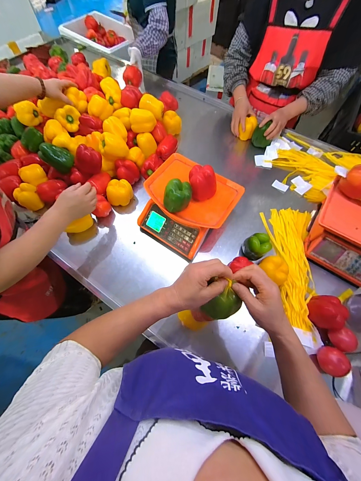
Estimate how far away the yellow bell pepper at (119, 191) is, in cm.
69.0
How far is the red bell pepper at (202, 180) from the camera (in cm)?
56.0
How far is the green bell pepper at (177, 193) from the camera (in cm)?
54.1
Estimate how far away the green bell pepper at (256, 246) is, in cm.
61.1
